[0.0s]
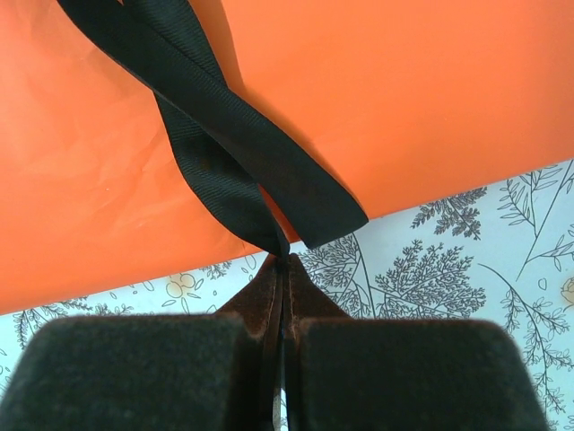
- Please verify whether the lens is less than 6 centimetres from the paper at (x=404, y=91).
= No
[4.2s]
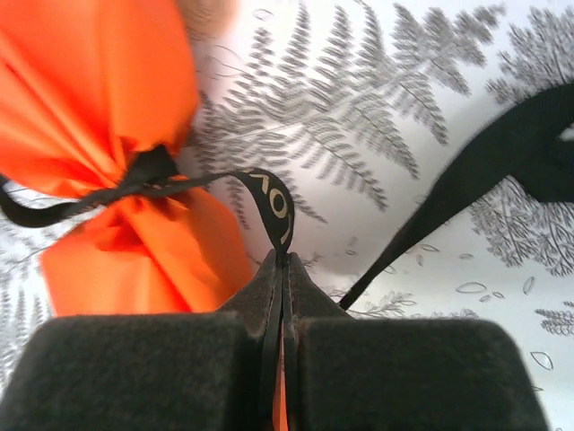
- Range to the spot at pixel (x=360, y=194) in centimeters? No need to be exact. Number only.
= 16
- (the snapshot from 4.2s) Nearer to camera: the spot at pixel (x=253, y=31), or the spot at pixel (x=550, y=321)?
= spot at pixel (x=550, y=321)
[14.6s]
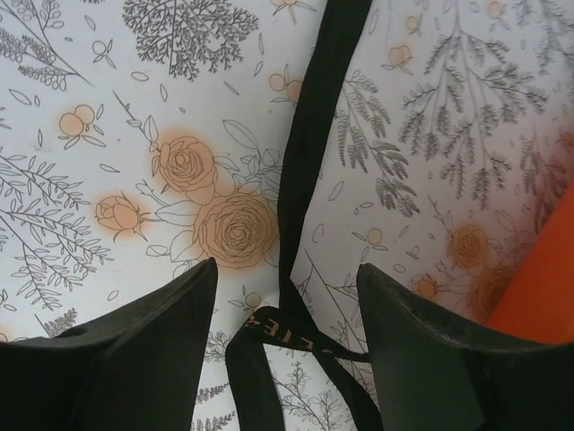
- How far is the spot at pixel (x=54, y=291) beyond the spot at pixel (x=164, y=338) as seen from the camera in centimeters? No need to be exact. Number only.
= 8
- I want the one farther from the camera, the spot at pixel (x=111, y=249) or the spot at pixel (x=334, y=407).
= spot at pixel (x=334, y=407)
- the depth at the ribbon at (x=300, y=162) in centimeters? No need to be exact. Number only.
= 18
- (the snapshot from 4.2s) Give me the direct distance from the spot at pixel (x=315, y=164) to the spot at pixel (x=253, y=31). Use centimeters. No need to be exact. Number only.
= 7
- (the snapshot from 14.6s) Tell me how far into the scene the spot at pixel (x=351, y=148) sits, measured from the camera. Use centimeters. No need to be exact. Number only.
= 19
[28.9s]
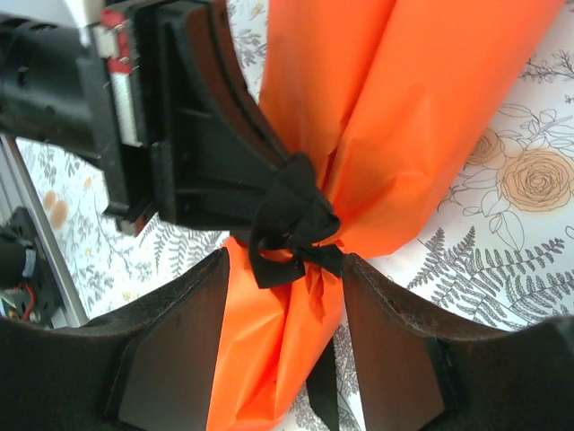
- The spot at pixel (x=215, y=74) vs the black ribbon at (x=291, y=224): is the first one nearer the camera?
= Yes
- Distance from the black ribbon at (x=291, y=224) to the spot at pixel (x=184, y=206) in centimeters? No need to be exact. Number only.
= 6
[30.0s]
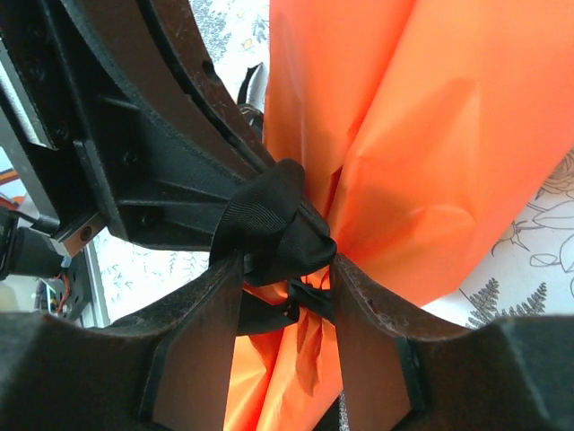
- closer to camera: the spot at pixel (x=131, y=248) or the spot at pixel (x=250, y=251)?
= spot at pixel (x=250, y=251)
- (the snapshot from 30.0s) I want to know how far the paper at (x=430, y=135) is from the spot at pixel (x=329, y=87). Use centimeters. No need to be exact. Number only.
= 5
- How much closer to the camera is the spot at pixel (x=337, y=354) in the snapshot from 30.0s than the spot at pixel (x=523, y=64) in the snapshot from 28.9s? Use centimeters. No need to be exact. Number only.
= 8
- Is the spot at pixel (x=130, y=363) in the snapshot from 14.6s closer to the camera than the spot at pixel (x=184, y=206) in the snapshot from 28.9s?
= Yes
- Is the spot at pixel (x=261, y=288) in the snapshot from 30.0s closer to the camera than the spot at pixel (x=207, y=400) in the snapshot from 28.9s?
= No
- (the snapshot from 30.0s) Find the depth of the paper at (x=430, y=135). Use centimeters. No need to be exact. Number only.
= 13
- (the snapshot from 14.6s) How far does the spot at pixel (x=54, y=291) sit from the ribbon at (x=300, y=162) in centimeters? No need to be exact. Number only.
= 13
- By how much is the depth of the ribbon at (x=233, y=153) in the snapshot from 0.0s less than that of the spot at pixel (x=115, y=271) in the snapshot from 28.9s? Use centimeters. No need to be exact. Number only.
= 25
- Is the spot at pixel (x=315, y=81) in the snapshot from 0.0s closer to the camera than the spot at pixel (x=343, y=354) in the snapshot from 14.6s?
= Yes
